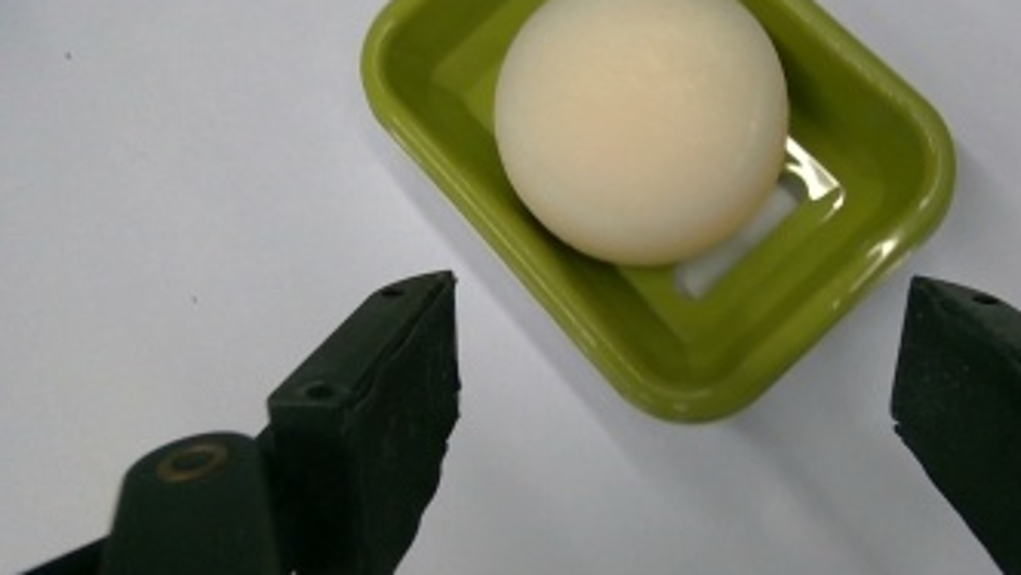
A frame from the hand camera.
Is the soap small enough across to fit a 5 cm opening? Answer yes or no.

No.

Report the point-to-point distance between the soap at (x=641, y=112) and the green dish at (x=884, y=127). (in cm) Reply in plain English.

5.9 cm or so.

